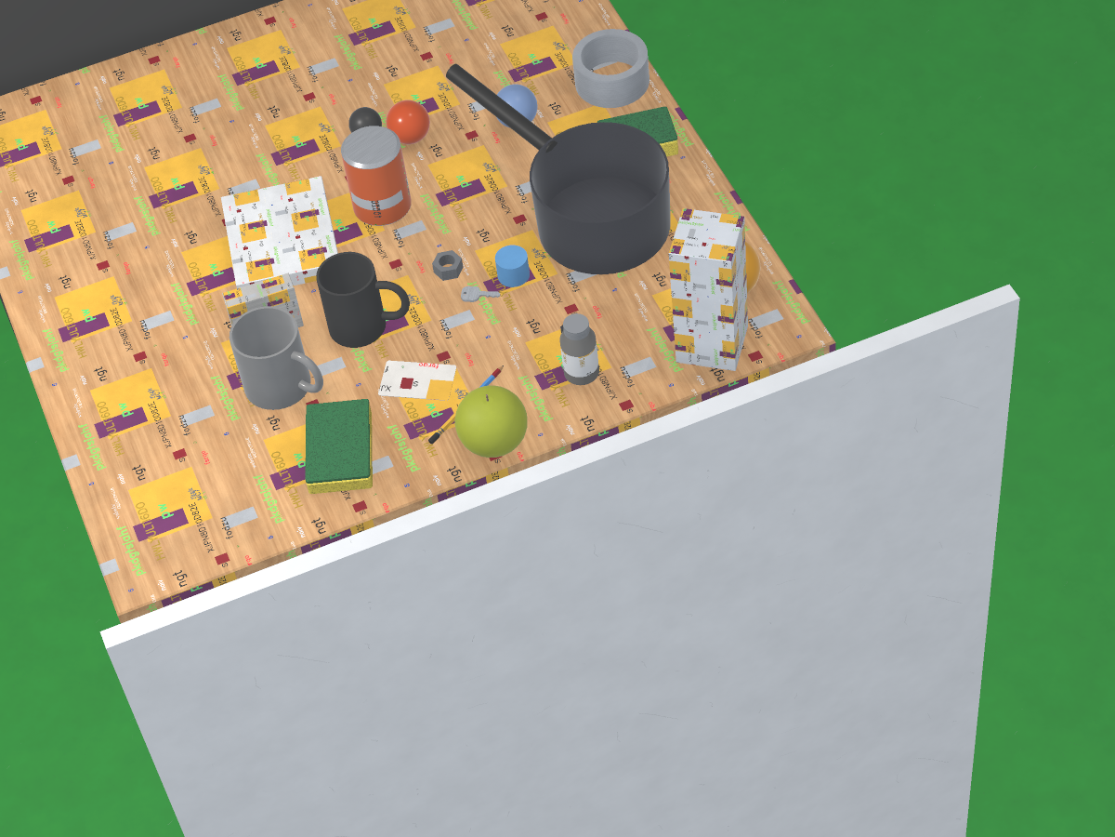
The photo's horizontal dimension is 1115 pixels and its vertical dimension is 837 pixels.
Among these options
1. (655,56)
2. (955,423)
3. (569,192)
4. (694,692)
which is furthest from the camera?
(655,56)

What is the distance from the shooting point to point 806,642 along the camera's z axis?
2.599m

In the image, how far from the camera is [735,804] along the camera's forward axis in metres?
2.803

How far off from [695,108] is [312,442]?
170.6 centimetres

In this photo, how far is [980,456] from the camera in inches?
97.15

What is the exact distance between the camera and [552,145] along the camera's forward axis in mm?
2967

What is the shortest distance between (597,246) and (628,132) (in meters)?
0.166

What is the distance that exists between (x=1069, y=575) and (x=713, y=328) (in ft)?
3.525

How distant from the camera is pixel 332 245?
2.983 meters

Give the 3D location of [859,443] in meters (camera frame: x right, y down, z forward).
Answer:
(0.297, 0.024, 2.364)

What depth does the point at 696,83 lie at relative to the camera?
434.0 cm

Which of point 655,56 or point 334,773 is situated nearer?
point 334,773

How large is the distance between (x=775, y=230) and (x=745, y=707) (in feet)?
5.233

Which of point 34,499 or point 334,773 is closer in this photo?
point 334,773

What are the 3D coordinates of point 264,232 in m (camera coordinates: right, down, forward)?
(-0.366, -0.233, 3.007)

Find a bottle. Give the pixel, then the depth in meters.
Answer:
(579, 351), 2.793 meters

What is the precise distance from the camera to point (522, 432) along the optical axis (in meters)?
2.753

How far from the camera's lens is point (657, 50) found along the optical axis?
14.442ft
